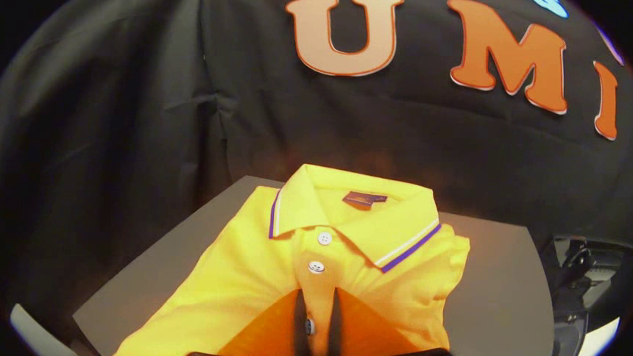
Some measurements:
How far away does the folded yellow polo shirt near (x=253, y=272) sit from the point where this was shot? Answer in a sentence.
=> The depth is 0.159 m.
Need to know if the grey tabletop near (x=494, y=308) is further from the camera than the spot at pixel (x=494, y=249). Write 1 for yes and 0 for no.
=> 0
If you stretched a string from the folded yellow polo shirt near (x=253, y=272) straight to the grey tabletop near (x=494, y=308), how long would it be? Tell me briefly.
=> Best guess: 0.207 m.
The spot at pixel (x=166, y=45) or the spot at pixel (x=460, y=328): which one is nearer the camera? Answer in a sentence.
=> The spot at pixel (x=460, y=328) sits closer.
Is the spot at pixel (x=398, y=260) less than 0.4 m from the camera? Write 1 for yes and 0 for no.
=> 1
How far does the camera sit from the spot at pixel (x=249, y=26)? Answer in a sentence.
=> It's roughly 0.613 m from the lens.
